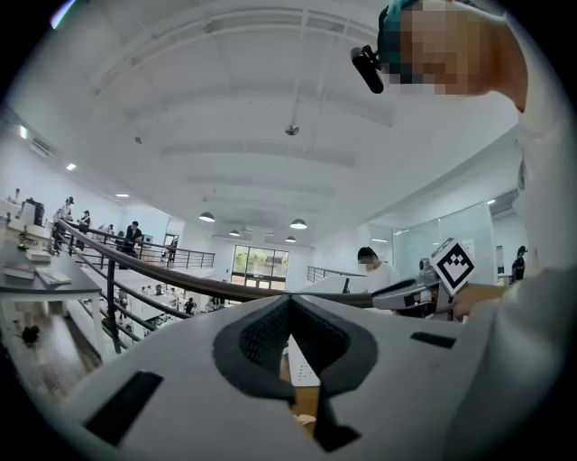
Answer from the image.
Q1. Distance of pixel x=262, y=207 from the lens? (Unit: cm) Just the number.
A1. 546.5

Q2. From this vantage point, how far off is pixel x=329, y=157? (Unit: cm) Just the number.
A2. 306.4

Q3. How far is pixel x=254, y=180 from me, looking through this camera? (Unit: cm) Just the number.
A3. 431.9

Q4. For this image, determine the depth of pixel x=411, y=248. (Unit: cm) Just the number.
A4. 307.4

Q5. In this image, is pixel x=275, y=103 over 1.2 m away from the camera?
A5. yep

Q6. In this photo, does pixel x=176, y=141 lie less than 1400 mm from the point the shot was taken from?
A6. nope

